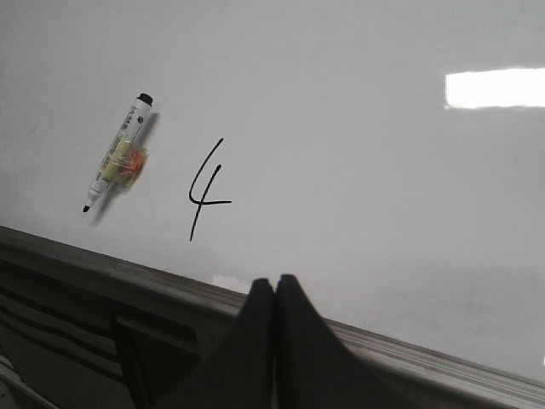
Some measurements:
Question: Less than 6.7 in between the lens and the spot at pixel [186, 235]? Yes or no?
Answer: No

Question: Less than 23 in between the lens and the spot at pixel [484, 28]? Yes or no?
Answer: Yes

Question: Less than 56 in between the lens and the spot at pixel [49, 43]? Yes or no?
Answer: Yes

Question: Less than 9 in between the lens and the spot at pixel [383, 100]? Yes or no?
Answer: No

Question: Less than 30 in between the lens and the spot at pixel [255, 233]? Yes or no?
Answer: Yes

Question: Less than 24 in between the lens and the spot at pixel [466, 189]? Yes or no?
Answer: Yes

